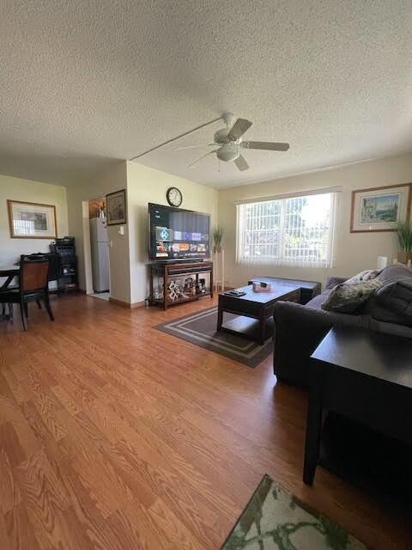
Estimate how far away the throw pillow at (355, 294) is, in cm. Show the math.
Opposite edges: (322, 308), (382, 282)
Actual size ≈ 40.8 cm
Apparent size = sqrt((382 - 322)^2 + (308 - 282)^2) = 65 px
Focal length ≈ 220 px
Depth = focal length * actual size / apparent size = 220 * 40.8 / 65 = 138.1 cm
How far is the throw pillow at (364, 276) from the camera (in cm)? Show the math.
Opposite edges: (344, 282), (379, 274)
Actual size ≈ 36.5 cm
Apparent size = sqrt((379 - 344)^2 + (282 - 274)^2) = 36 px
Depth = focal length * actual size / apparent size = 220 * 36.5 / 36 = 223.1 cm
